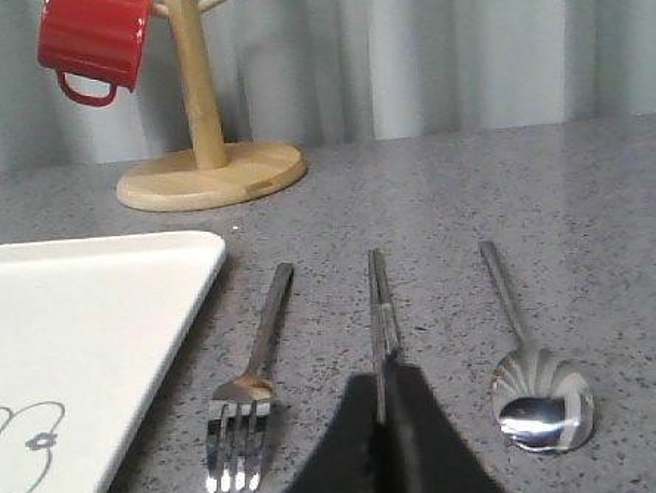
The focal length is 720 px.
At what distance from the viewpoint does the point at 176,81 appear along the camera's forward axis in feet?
2.207

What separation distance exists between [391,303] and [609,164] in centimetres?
25.3

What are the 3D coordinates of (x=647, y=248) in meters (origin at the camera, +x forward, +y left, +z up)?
(0.391, -0.176, -0.001)

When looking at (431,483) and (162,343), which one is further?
(162,343)

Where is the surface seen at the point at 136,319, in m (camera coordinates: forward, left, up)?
(0.384, 0.098, -0.037)

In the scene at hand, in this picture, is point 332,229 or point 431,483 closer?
point 431,483

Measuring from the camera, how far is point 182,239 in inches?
17.89

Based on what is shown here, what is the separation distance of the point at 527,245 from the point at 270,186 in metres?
0.216

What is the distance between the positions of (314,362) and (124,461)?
0.289 feet

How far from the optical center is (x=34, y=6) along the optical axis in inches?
26.05

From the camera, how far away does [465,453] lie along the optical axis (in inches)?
3.39

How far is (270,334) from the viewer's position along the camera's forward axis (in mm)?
351

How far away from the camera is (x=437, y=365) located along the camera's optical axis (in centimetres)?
31.1

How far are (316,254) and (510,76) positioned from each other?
309mm

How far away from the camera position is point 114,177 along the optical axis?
2.080ft

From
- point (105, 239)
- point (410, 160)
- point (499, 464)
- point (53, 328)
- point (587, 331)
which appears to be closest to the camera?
point (499, 464)

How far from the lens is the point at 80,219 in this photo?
0.544 meters

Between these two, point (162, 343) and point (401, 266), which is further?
point (401, 266)

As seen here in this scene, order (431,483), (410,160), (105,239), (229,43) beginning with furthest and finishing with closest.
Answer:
(229,43)
(410,160)
(105,239)
(431,483)

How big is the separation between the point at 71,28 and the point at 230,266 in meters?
0.208

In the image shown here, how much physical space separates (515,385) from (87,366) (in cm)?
19.4

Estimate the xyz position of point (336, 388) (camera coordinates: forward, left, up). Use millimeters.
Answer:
(305, -4, -59)

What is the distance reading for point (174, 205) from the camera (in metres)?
0.536
